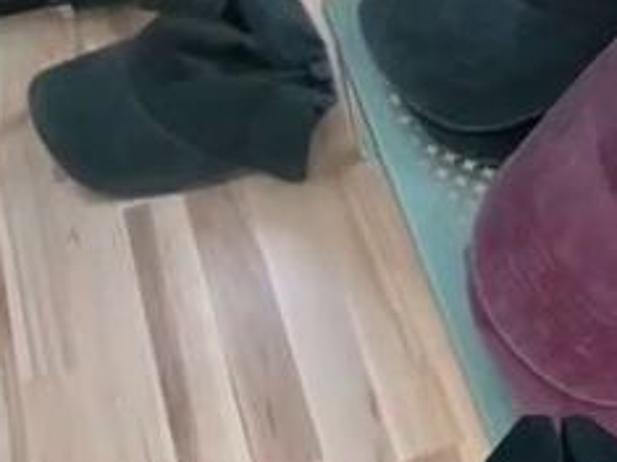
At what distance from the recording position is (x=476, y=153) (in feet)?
1.444

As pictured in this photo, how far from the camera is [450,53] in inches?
16.83

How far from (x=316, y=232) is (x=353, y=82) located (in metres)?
0.156

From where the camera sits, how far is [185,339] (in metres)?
0.603

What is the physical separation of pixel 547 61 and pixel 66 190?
15.92 inches

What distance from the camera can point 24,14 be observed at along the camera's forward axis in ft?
2.564

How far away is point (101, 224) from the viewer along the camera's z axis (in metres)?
0.661

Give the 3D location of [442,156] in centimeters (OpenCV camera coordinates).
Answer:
(7.4, -4.1, 46.6)

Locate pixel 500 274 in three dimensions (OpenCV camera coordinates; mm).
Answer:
(84, 19, 364)

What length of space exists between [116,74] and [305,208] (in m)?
0.168

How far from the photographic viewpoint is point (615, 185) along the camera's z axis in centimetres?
31.5

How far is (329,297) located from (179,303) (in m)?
0.103

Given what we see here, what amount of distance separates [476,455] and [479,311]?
0.193 meters

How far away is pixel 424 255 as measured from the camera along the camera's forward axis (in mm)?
437

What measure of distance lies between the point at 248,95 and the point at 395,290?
0.174 metres

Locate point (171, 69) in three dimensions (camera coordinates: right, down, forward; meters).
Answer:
(-0.094, -0.115, 0.659)

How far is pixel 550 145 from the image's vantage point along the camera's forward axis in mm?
351

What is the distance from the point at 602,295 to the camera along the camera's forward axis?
0.331 metres

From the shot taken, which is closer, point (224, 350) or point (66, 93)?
point (224, 350)
